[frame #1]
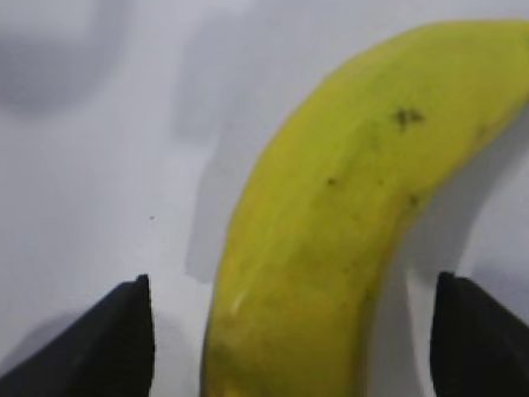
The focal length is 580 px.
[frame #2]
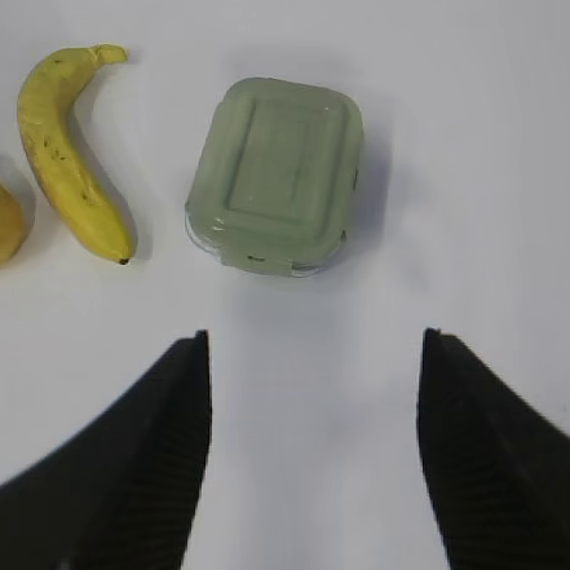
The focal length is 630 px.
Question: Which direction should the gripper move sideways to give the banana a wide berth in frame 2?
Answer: right

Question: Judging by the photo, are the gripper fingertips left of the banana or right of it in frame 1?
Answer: left

